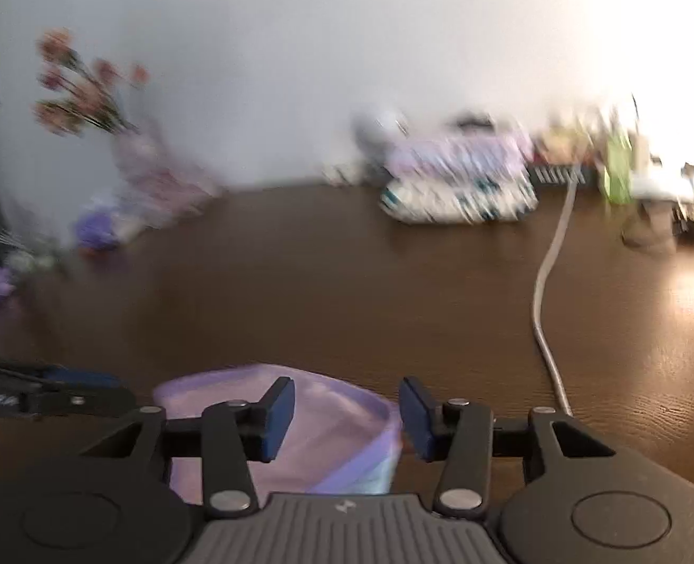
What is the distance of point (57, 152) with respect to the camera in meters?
1.235

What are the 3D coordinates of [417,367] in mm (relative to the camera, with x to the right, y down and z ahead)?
(46, 56, 253)

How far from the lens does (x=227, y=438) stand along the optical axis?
7.7cm

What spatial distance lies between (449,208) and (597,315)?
0.226 meters

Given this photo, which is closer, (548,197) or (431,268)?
(431,268)

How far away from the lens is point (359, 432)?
0.687ft

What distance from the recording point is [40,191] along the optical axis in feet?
4.820

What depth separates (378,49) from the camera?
1.998ft

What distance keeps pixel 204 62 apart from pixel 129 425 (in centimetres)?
90.1

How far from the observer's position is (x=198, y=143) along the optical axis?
0.876 metres

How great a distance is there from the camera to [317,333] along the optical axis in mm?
311

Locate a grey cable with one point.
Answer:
(537,302)

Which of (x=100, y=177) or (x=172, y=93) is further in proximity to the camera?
(x=100, y=177)

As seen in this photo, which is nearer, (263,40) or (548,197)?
(548,197)

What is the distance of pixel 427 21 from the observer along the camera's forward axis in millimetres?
547

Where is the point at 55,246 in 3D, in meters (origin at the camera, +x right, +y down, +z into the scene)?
(-0.663, -0.085, 0.721)

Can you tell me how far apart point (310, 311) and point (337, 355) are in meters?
0.073

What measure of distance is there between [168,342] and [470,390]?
0.268 m
